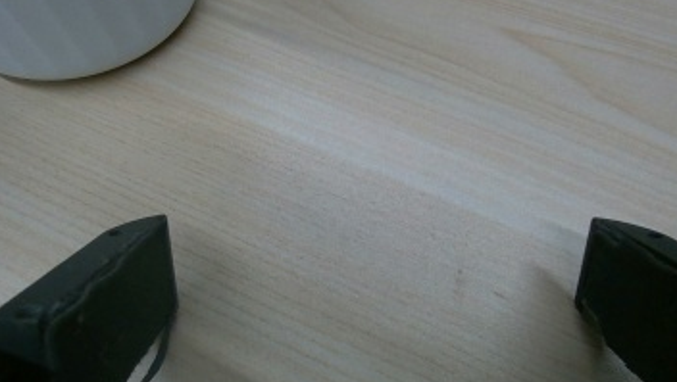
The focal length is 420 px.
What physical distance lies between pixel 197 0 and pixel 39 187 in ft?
0.266

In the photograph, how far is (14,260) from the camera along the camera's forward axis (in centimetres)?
10.2

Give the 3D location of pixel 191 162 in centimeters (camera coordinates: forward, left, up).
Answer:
(11.6, 4.1, 0.8)

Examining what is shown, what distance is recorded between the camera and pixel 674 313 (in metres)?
0.063

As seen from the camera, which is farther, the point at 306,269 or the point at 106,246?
the point at 306,269

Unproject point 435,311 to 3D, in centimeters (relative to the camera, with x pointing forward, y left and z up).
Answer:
(9.6, -2.3, -2.8)

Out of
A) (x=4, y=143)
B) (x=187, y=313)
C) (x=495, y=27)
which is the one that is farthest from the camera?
(x=495, y=27)

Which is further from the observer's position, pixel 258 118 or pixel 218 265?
pixel 258 118

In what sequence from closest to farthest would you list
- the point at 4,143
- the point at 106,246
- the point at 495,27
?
the point at 106,246
the point at 4,143
the point at 495,27

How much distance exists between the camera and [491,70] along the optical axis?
13.3 cm

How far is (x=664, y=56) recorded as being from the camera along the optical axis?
137mm

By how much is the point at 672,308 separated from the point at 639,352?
1.2 centimetres

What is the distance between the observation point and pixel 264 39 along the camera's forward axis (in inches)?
5.47

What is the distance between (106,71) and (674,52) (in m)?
0.183

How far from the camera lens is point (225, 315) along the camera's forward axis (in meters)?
0.096

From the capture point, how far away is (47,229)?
0.347ft

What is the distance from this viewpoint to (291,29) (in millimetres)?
141

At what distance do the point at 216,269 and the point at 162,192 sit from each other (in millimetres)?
27

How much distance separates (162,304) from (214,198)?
0.126 ft

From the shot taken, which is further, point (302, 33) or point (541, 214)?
point (302, 33)

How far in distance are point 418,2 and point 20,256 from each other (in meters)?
0.142

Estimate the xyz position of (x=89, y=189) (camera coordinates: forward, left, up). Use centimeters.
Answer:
(11.1, 6.7, 0.0)

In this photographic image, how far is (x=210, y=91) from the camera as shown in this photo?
0.420ft
